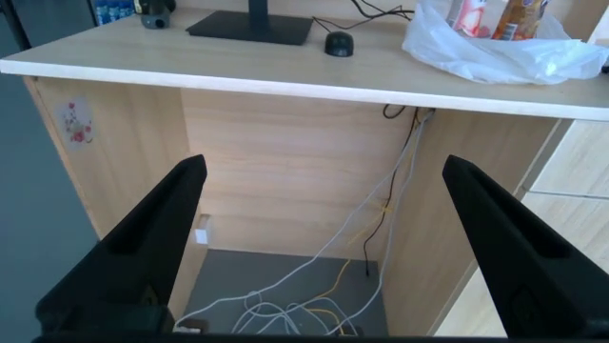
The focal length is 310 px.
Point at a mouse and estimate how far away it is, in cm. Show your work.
Position in the image: (339, 39)
Edge pixels: (325, 44), (353, 44)
Size in pixels = 353 - 325 = 28 px
Physical size ~ 4.7 cm
Depth = focal length * physical size / size in pixels = 310 * 4.7 / 28 = 52.0 cm
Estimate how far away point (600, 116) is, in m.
0.411
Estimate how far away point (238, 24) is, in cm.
61.4
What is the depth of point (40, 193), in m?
1.487
